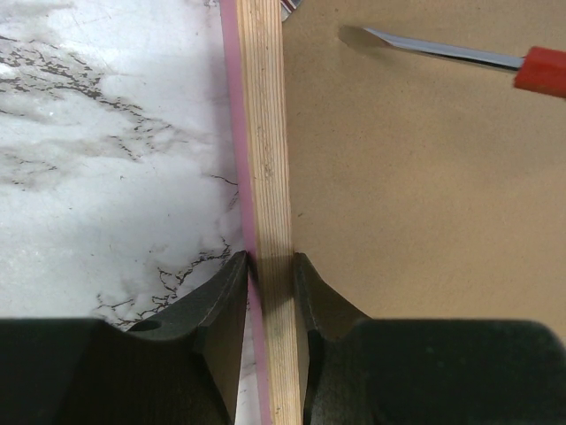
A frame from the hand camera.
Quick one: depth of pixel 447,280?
Roughly 7.8 inches
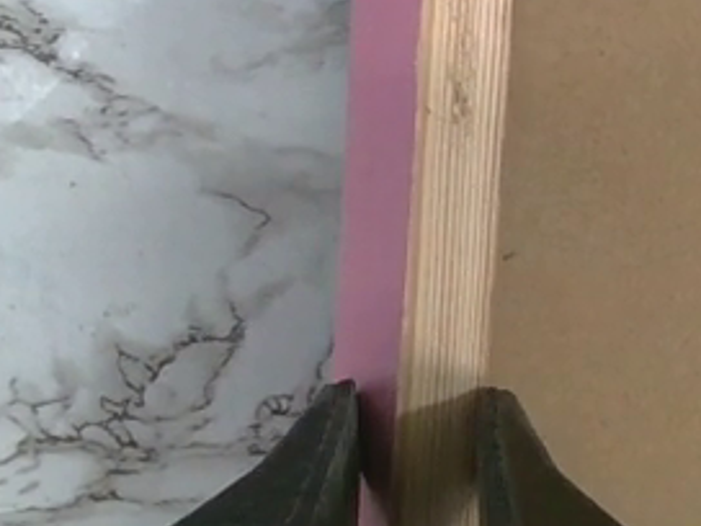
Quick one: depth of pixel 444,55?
Roughly 5.5 inches
